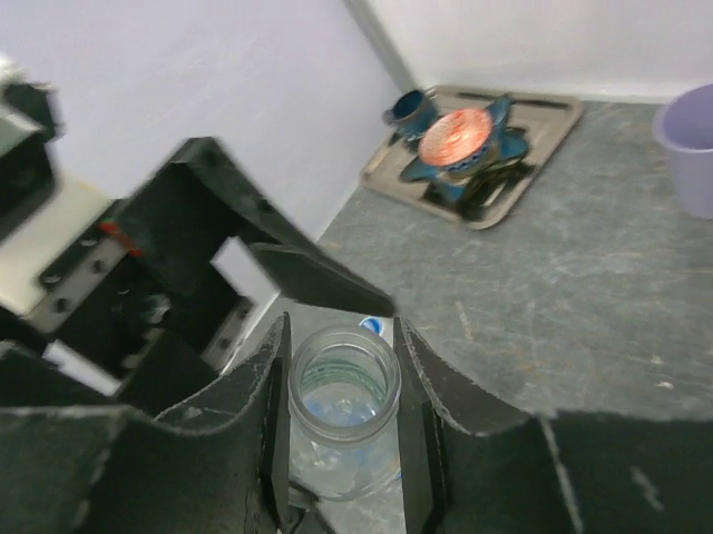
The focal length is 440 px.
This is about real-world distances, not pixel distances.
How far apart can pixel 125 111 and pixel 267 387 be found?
70.5 centimetres

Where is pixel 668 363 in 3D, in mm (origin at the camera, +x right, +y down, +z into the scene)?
(313, 95, 429)

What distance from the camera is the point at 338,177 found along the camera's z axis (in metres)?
0.921

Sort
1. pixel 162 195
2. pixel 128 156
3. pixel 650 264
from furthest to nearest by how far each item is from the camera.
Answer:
1. pixel 128 156
2. pixel 650 264
3. pixel 162 195

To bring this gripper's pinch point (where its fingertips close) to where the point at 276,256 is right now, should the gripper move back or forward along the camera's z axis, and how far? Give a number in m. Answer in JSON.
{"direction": "forward", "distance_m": 0.072}

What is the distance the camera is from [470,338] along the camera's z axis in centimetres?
56.7

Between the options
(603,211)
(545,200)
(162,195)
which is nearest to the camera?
(162,195)

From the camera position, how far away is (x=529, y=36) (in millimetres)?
657

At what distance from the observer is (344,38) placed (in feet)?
2.736

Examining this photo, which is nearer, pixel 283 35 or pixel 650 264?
pixel 650 264

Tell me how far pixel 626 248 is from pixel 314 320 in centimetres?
47.1

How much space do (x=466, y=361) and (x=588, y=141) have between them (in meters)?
0.360

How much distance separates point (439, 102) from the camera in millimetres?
860

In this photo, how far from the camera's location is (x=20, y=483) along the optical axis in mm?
31

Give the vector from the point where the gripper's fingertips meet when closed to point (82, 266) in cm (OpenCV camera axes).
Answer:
(-11.1, -2.1, 3.1)

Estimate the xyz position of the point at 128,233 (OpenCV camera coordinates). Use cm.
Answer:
(-9.7, -1.5, 18.6)

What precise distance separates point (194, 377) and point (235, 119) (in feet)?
2.110

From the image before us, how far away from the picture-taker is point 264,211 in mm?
216

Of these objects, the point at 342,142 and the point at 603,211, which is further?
the point at 342,142

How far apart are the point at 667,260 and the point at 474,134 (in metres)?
0.323

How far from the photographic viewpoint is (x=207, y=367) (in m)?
0.220

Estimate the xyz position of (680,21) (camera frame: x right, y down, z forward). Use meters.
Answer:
(0.386, -0.292, 0.511)

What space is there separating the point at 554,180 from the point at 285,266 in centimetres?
51.9

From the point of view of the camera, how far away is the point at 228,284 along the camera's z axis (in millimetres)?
245

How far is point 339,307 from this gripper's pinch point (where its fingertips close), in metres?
0.084

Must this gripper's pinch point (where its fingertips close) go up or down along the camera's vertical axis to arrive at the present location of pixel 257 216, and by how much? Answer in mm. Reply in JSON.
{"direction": "up", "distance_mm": 46}

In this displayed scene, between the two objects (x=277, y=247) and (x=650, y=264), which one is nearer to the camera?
(x=277, y=247)
